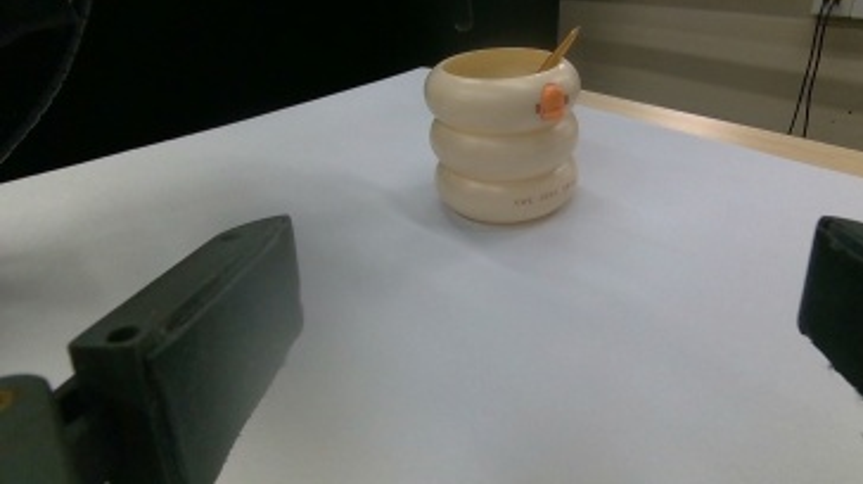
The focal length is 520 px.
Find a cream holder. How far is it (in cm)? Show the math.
Location: (503, 131)
Edge pixels: (430, 135), (577, 135)
Size in pixels = 577 - 430 = 147 px
True size ≈ 9.7 cm
Distance = focal length × true size / size in pixels = 520 × 9.7 / 147 = 34.3 cm
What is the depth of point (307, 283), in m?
0.304
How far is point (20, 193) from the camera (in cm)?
43.3
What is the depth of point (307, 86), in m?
1.001
